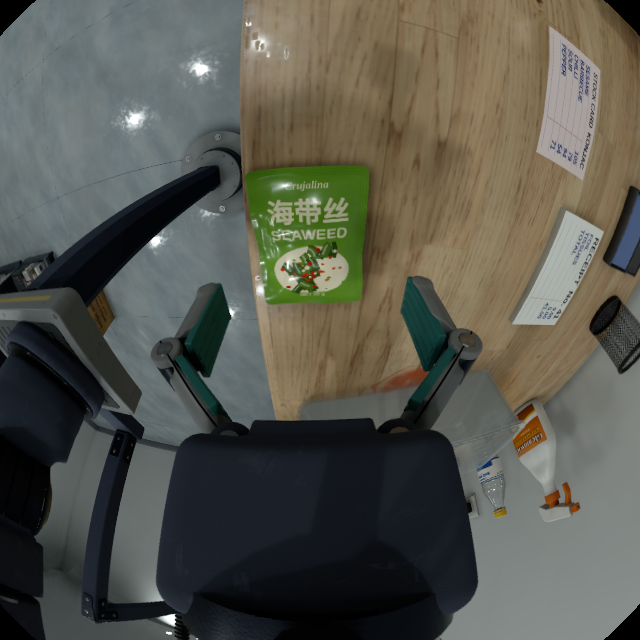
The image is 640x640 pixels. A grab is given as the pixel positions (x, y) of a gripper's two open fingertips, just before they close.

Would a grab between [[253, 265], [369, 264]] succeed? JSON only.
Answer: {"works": true}

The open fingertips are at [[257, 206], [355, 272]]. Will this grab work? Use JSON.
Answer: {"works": false, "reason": "too_narrow"}

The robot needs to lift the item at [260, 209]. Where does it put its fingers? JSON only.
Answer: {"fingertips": [[249, 244], [371, 239]]}

